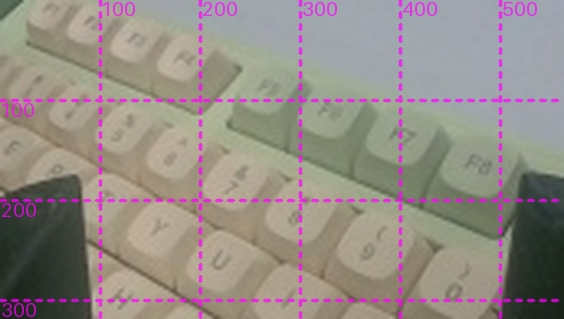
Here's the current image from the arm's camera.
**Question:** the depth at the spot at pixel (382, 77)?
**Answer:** 23.8 centimetres

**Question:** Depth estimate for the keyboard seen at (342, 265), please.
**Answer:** 14.9 centimetres

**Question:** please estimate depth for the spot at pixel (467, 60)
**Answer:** 23.8 centimetres

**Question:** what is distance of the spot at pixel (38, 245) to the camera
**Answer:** 7.8 centimetres

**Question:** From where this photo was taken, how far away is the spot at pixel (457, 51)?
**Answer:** 24.2 centimetres

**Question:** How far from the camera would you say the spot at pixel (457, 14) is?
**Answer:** 25.5 centimetres

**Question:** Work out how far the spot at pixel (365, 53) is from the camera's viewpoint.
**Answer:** 24.8 centimetres

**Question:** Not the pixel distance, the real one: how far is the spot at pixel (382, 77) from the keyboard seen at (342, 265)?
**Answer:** 10.4 centimetres

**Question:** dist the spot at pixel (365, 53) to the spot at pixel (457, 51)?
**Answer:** 3.0 centimetres

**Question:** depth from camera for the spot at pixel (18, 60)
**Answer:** 21.4 centimetres

